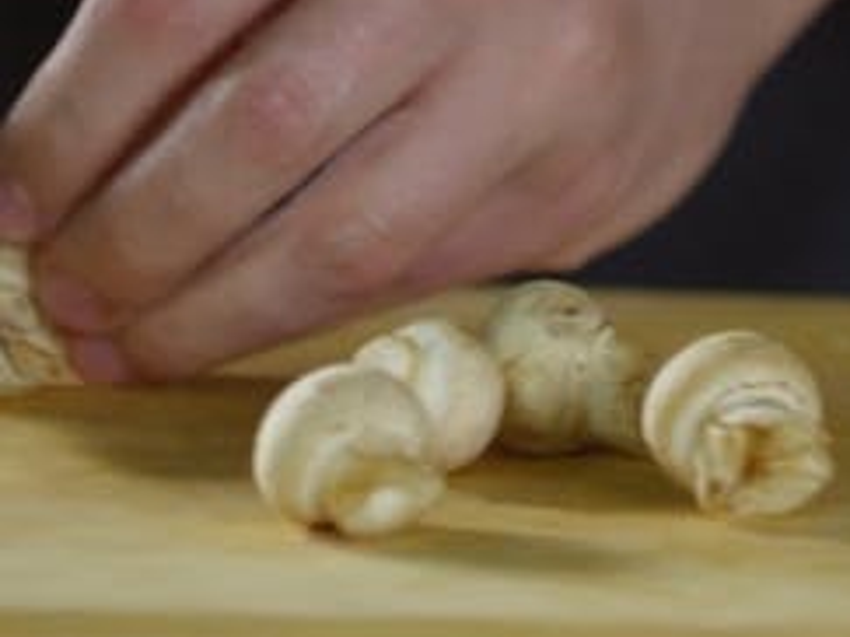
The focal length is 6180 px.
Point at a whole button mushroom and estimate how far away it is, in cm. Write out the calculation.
Location: (348, 453)
Opposite edges: (260, 428), (442, 481)
Size in the image = sqrt((442 - 260)**2 + (481 - 428)**2) = 190 px
True size ~ 3.0 cm
Distance from the camera = focal length * true size / size in the image = 6180 * 3.0 / 190 = 97.6 cm
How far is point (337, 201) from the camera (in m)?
1.071
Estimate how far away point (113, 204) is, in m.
1.067
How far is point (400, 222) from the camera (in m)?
1.074
